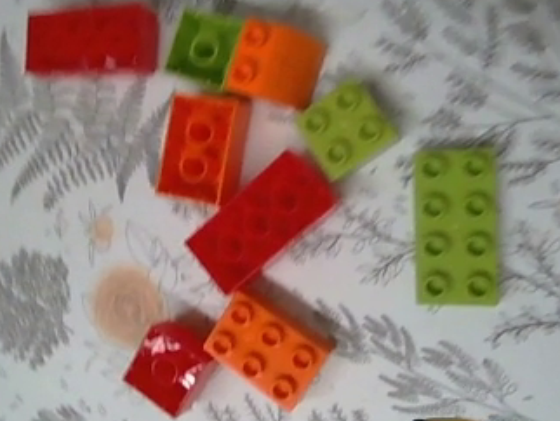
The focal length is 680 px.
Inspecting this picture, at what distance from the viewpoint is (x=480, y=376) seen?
0.969 feet

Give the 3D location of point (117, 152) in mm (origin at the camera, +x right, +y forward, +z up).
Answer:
(-83, 337, 30)

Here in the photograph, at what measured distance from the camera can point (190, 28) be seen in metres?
0.308

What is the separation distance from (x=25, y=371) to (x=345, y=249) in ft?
0.600

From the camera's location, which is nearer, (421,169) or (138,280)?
(421,169)

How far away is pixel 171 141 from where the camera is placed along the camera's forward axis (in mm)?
308

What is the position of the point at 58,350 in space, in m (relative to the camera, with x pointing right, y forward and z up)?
(-0.116, 0.345, -0.074)

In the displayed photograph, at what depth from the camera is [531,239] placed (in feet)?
0.956

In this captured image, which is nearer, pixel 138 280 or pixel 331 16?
pixel 331 16

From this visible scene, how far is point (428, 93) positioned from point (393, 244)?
2.62 inches

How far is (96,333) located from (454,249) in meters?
0.178

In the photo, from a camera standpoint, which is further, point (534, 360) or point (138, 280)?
point (138, 280)

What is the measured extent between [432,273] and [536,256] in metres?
0.042

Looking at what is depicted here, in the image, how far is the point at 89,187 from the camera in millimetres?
341

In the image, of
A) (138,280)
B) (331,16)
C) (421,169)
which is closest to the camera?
(421,169)

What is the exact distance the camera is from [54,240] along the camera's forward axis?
346 millimetres

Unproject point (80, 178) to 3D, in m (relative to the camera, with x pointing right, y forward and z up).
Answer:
(-0.104, 0.343, 0.017)

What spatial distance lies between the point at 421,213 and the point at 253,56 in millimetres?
95

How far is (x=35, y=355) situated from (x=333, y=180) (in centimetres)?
18.2

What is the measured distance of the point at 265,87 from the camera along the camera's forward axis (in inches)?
11.41

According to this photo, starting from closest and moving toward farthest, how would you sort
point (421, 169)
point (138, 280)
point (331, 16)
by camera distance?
1. point (421, 169)
2. point (331, 16)
3. point (138, 280)

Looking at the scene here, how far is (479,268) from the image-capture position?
0.286m

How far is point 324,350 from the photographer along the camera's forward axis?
0.292m
